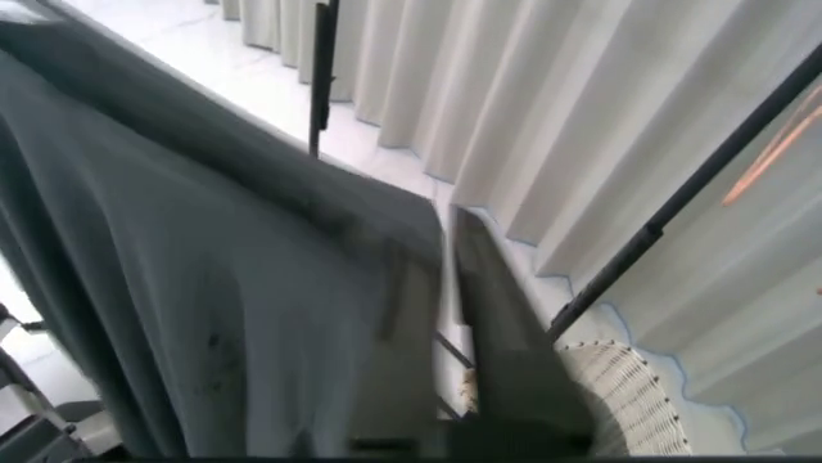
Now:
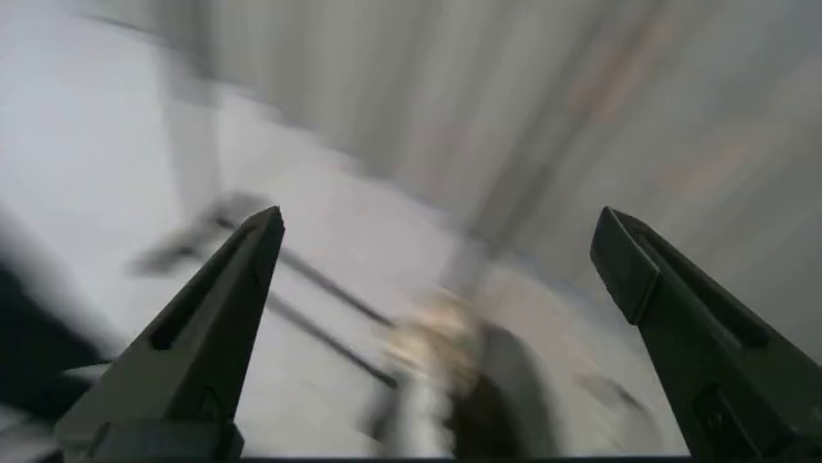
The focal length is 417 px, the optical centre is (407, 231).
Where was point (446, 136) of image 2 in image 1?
[543, 177]
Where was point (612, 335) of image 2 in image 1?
[707, 413]
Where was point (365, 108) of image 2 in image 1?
[464, 141]
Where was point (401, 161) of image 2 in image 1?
[493, 195]
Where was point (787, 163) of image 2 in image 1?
out of view
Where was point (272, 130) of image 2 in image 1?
[373, 153]
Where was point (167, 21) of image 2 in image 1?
[294, 47]
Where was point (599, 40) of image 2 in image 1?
[728, 94]
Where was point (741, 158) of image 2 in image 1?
out of view
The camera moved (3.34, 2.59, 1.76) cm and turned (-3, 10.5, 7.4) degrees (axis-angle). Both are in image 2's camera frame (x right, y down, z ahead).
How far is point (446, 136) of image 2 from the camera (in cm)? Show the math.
Match in image 1: (543, 177)
Lens distortion: small
Without the rotation = (543, 177) rotated by (3, -10.5, -7.4) degrees = (454, 145)
Shift in y = 145 − 136 = 9 px, too small to triangulate
Depth ≈ 138.1 cm
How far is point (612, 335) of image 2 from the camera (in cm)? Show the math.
Match in image 1: (707, 413)
Lens distortion: small
Without the rotation = (707, 413) rotated by (3, -10.5, -7.4) degrees = (616, 340)
Shift in y = 340 − 335 = 5 px, too small to triangulate
Depth ≈ 141.6 cm
